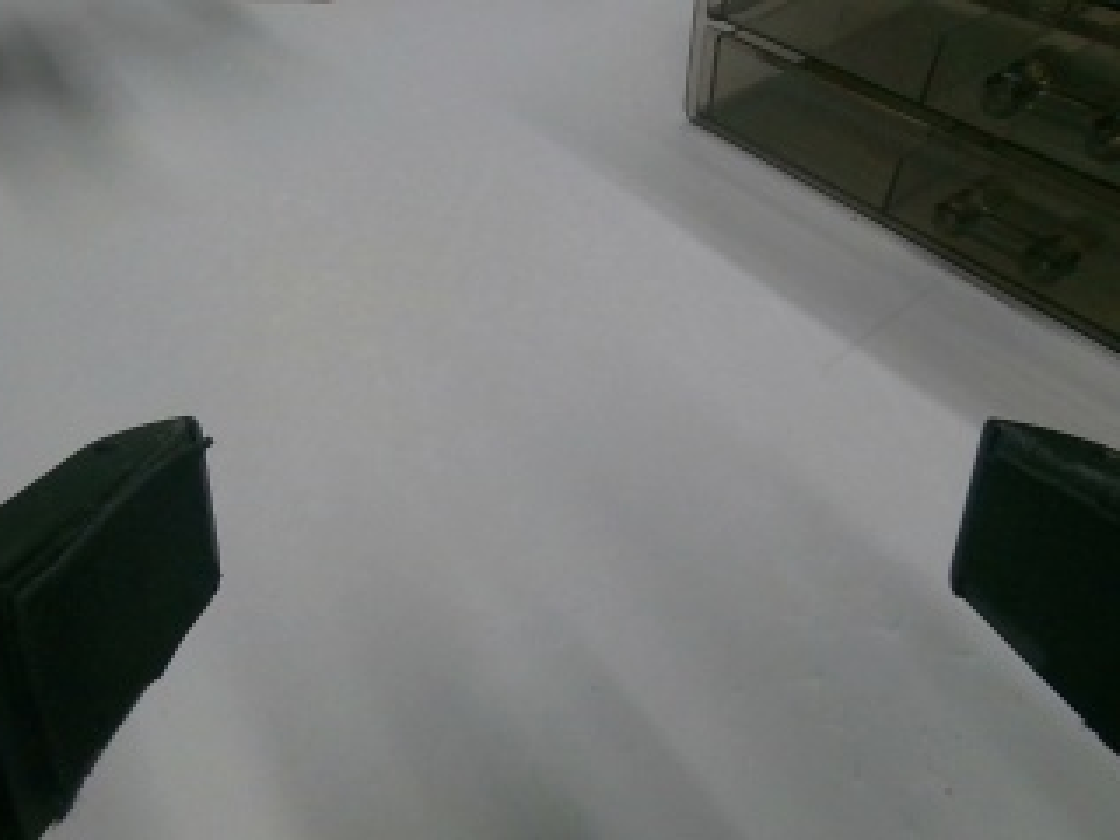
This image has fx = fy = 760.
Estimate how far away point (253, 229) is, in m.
0.249
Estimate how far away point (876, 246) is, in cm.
22.4
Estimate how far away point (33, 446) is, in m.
0.195
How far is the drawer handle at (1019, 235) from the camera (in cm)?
18.1
